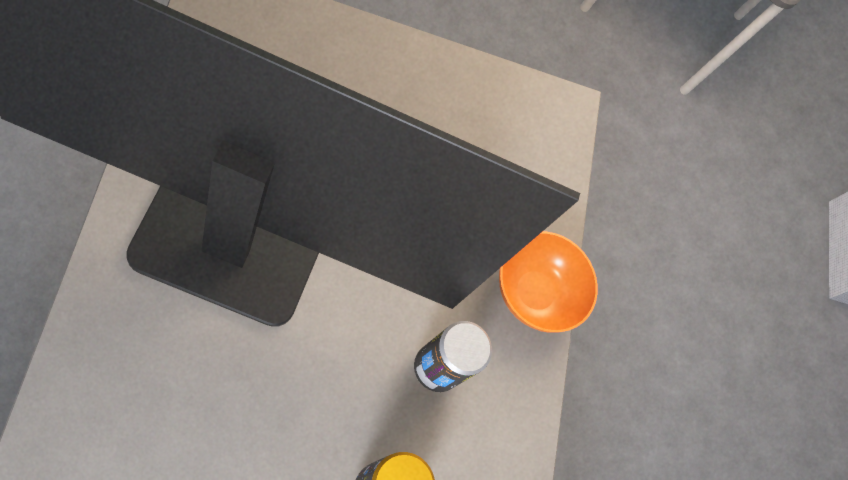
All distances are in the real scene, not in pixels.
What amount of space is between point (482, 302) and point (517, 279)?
63mm

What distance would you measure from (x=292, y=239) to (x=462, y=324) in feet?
0.745

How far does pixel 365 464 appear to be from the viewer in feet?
3.423

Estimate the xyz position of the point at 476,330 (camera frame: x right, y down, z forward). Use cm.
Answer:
(6.3, 10.9, 101.3)

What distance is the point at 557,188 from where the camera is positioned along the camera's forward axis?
0.723m

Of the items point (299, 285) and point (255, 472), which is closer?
point (255, 472)

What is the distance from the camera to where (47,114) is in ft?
3.003

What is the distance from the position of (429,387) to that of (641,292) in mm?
1249

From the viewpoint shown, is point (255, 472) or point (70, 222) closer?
point (255, 472)

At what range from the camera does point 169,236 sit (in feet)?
3.483

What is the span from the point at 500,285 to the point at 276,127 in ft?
1.487

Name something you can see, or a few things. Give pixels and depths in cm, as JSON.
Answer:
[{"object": "bowl", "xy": [549, 284], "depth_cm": 119.7}]

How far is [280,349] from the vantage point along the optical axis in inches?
41.82

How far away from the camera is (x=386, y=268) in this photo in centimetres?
99.4

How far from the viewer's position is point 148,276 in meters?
1.042

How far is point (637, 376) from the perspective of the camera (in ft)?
6.933

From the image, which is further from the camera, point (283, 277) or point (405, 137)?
point (283, 277)

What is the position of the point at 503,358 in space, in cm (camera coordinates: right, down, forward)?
(10.8, 16.0, 114.3)
